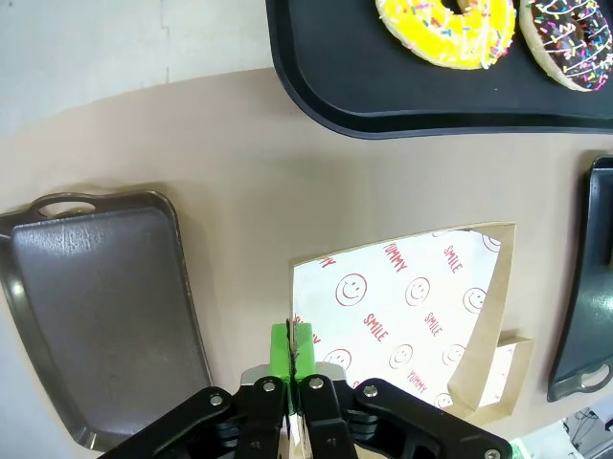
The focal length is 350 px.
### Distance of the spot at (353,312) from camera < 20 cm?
Yes

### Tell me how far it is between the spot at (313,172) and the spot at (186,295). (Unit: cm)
Close to 19.1 cm.

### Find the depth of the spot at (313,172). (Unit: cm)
Looks like 34.5 cm.

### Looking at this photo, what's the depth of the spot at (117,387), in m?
The depth is 0.397 m.

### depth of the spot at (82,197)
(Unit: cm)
Maybe 31.6 cm.

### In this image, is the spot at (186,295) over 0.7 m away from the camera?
No

